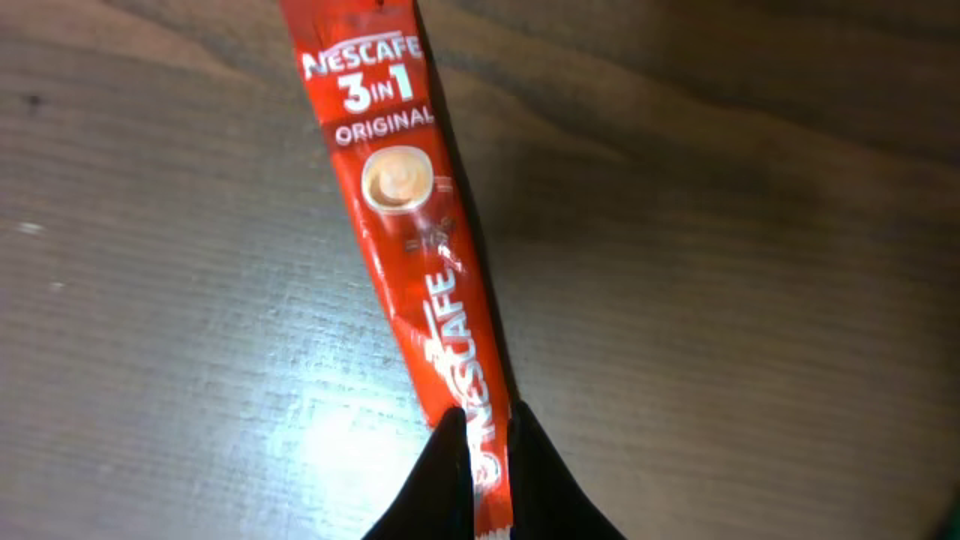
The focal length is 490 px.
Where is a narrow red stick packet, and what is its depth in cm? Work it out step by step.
Pixel: (357, 38)
Opposite edges: (370, 273), (473, 245)
Apparent size = sqrt((473 - 370)^2 + (273 - 245)^2) = 107 px
Physical size ≈ 2.8 cm
Depth = focal length * physical size / apparent size = 490 * 2.8 / 107 = 12.8 cm
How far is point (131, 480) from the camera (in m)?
0.15
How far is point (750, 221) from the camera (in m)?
0.14
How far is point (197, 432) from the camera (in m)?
0.15
